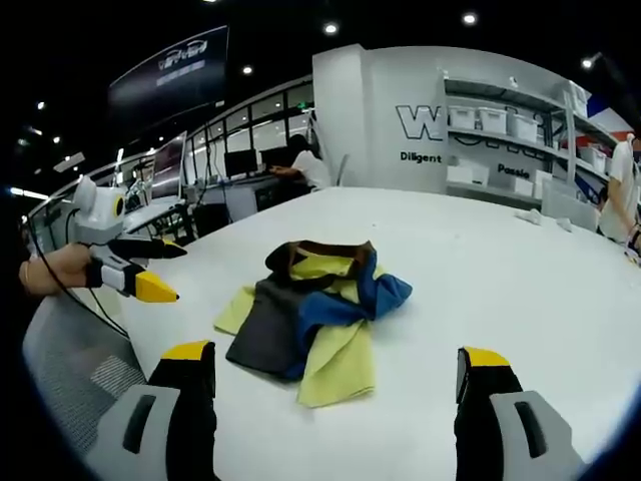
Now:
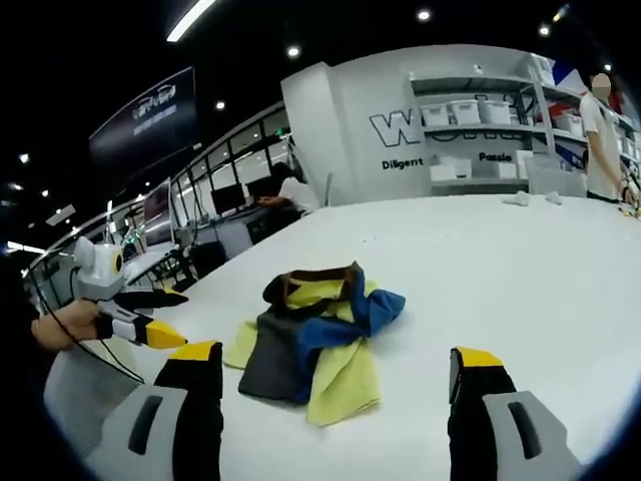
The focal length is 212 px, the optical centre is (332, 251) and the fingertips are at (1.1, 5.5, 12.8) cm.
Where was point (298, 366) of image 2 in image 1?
[296, 340]
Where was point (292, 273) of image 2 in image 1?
[301, 242]
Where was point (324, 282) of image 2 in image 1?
[331, 257]
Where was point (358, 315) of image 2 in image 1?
[364, 296]
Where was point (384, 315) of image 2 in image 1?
[391, 300]
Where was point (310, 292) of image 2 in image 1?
[316, 265]
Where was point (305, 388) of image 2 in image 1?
[300, 364]
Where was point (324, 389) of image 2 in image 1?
[319, 368]
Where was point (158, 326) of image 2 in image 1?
[149, 277]
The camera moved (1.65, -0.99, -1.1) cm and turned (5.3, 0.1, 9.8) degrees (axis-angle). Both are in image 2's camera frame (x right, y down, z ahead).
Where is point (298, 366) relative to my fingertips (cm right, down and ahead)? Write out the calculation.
Same point in image 1: (296, 340)
Lens distortion: too large to triangulate
Depth by eye ~ 20.3 cm
Right of the camera ~ -3.6 cm
Down from the camera ~ 12.4 cm
From the fingertips = (right, down, depth) - fingertips = (-3.6, 12.4, 20.3) - (1.1, 5.5, 12.8) = (-4.7, 6.9, 7.5) cm
Between the fingers? no
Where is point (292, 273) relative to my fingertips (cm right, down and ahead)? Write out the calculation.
Same point in image 1: (301, 242)
Lens distortion: small
With the camera's turn undone = (301, 242) rotated by (-5.3, -0.1, -9.8) degrees = (301, 267)
Shift in x = 301 - 292 = 9 px, too small to triangulate
Depth by eye ~ 31.2 cm
Right of the camera = (x - centre x) * depth / focal length = (292 - 332) * 31.2 / 212 = -5.9 cm
Down from the camera = (y - centre y) * depth / focal length = (273 - 251) * 31.2 / 212 = 3.2 cm
From the fingertips = (right, down, depth) - fingertips = (-5.9, 3.2, 31.2) - (1.1, 5.5, 12.8) = (-7.0, -2.3, 18.4) cm
Between the fingers? no
